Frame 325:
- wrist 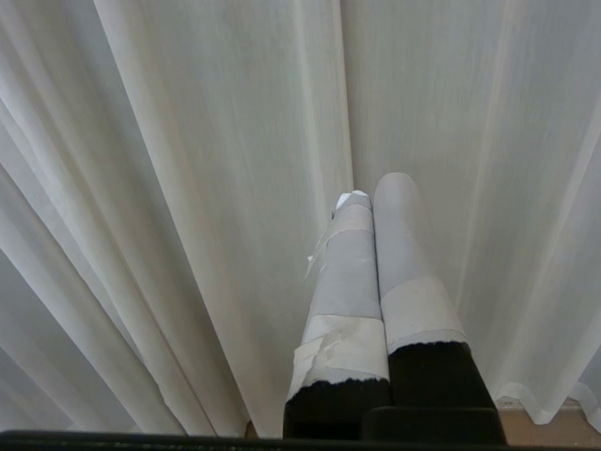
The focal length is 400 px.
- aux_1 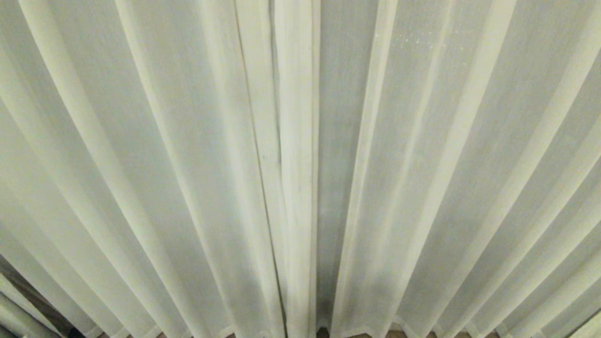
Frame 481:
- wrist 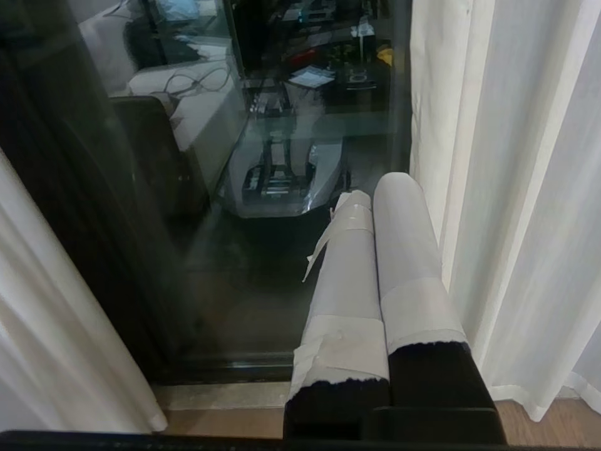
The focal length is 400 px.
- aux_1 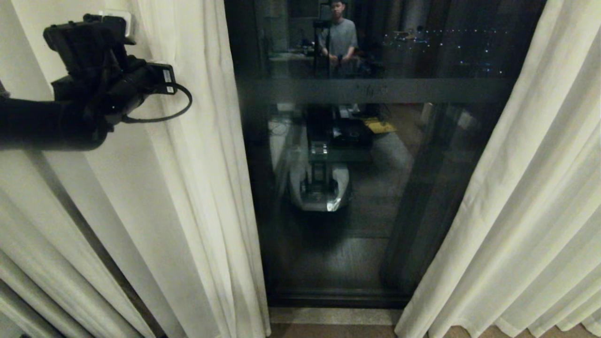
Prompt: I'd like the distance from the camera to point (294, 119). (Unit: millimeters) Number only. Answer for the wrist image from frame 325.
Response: 483

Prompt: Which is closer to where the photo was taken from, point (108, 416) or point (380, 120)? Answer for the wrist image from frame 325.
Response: point (380, 120)

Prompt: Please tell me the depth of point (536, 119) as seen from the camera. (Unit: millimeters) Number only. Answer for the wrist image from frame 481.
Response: 497

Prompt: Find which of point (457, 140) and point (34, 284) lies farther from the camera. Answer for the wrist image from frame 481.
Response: point (34, 284)

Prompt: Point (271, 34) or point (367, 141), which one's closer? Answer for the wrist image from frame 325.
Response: point (271, 34)

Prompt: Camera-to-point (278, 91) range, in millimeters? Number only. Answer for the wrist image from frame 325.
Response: 463

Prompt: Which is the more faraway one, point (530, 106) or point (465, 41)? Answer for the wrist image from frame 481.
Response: point (530, 106)

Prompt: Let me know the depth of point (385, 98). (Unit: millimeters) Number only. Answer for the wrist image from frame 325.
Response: 465

